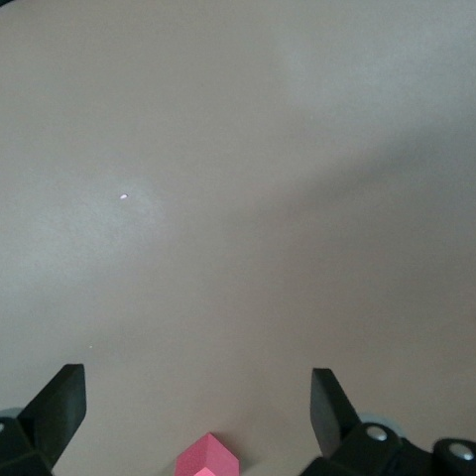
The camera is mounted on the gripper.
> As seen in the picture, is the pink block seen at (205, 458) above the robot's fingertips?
no
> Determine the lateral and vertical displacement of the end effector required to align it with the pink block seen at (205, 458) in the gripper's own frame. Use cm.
1.2 left and 22.9 down
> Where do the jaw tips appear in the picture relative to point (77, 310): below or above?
below
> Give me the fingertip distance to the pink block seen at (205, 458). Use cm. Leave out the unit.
36.6
